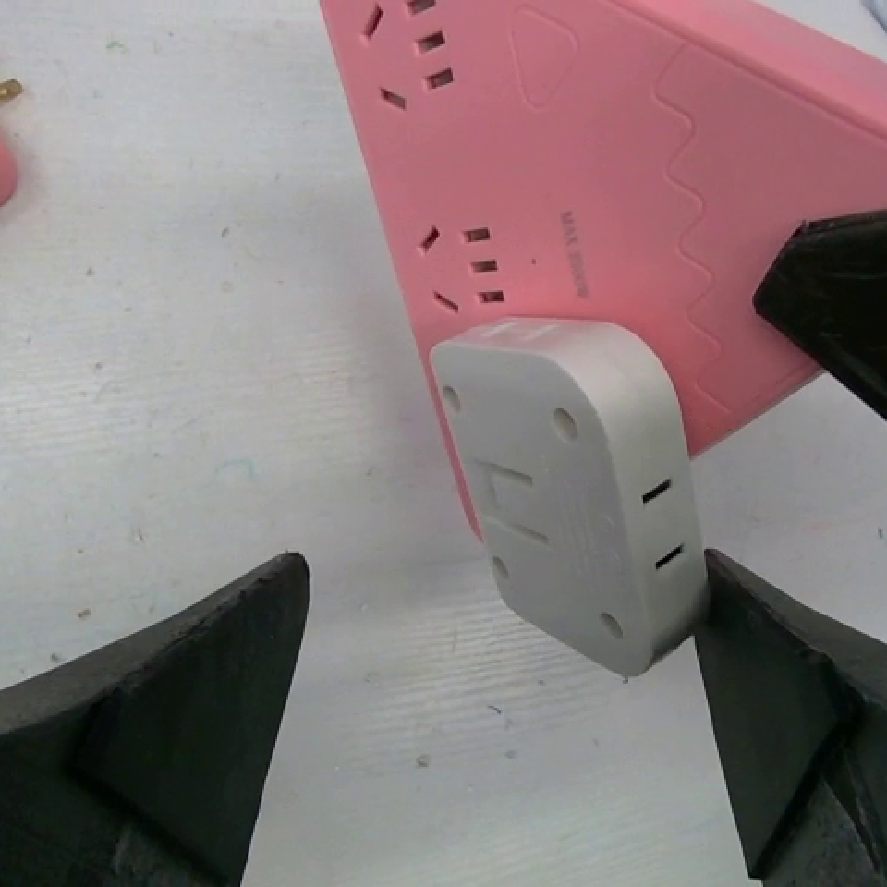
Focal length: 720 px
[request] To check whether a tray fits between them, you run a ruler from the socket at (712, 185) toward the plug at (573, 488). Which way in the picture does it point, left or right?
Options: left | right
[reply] left
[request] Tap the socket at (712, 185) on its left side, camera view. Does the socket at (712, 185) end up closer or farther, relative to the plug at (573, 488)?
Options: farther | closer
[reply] farther
